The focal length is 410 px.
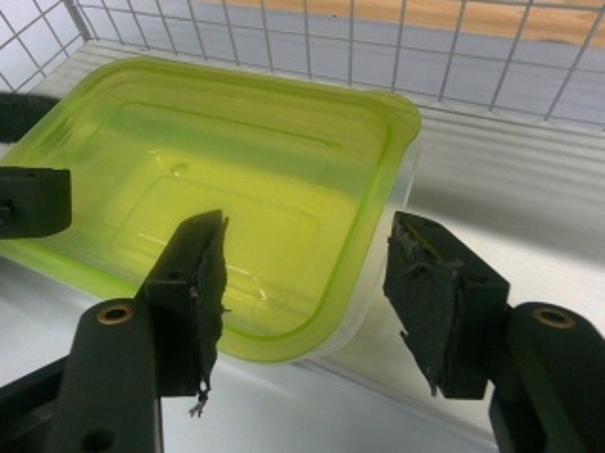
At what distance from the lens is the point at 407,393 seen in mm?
148

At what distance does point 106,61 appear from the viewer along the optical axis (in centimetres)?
28.6

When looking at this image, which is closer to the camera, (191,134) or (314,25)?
(191,134)

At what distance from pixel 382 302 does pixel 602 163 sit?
0.407 ft

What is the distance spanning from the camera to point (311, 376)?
0.167m

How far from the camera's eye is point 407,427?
6.09 inches

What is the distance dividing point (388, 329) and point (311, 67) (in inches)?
6.84

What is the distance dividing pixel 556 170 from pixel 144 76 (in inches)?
7.48

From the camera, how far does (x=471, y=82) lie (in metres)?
0.236

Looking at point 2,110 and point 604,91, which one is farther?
point 604,91

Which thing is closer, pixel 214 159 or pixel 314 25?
pixel 214 159

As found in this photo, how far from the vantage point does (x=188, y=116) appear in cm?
17.8

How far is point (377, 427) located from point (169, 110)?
0.506 feet

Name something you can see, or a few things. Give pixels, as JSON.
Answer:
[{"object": "container", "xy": [225, 202]}]

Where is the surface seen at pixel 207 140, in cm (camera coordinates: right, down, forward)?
(-4.2, -3.8, 17.7)

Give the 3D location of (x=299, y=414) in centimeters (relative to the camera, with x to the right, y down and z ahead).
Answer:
(-0.1, 7.3, 15.9)

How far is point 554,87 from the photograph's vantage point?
8.96 inches

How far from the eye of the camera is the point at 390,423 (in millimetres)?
156
